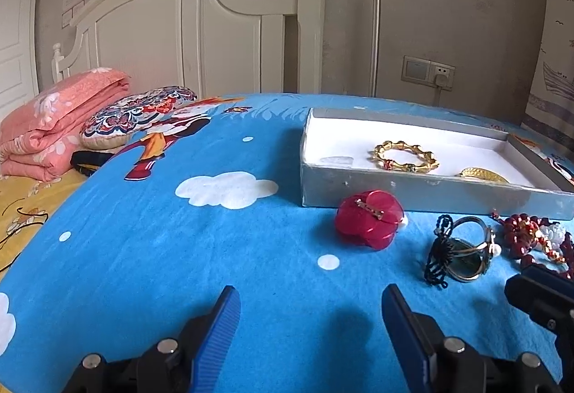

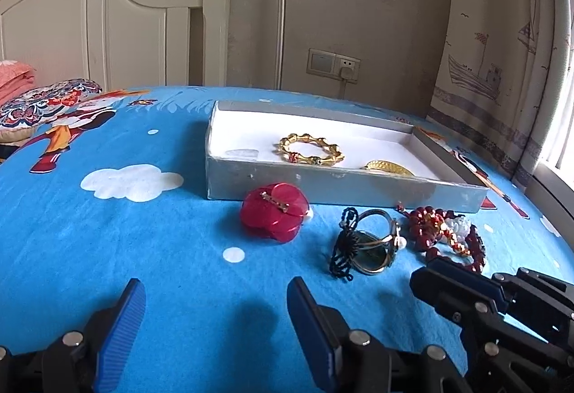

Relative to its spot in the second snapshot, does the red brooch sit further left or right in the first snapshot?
Right.

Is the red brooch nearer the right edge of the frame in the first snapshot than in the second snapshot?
Yes.

